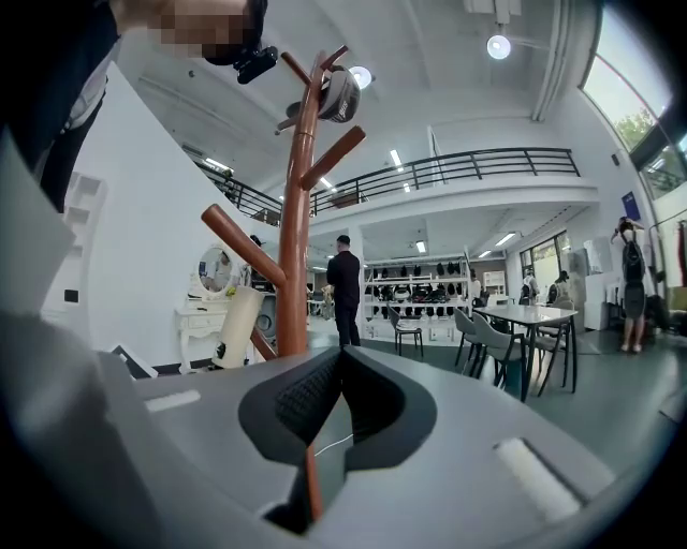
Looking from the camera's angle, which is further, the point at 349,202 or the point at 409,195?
the point at 349,202

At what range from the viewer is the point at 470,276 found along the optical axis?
2217mm

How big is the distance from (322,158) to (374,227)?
327.1 cm

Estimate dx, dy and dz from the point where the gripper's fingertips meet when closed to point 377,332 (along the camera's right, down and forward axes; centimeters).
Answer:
(66.9, 121.7, 299.6)

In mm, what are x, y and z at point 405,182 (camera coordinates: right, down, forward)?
(1242, -1778, 2974)

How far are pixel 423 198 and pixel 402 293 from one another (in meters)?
1.733

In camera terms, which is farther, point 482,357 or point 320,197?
point 320,197

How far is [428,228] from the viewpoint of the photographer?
10.450 feet

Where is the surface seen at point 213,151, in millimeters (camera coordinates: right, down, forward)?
(-4374, -3946, 3798)

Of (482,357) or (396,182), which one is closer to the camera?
(482,357)

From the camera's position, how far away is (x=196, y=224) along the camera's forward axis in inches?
60.65

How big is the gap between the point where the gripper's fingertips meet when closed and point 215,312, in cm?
202.6

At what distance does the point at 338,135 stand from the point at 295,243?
4.905 meters

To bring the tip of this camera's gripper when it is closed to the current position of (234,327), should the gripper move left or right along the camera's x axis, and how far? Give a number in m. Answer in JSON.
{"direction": "left", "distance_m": 0.101}

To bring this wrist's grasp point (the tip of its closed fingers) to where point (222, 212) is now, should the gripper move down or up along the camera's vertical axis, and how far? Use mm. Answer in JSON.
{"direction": "up", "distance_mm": 97}

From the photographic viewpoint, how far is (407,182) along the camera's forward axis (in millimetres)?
2956

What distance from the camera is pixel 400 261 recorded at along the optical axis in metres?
3.027

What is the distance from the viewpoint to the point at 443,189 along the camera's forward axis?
2.363 m

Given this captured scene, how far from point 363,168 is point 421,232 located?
2700mm

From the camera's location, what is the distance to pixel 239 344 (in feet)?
0.446

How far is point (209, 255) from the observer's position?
1.709 meters

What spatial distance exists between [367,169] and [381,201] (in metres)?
2.293

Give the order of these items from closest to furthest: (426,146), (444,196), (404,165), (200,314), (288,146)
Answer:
(200,314)
(444,196)
(404,165)
(426,146)
(288,146)

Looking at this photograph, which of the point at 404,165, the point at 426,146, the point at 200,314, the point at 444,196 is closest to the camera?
the point at 200,314

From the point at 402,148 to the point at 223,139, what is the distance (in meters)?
5.347

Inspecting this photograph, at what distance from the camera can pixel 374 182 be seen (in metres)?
3.336

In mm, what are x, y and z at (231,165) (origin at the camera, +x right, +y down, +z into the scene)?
(-4074, -3765, 4566)
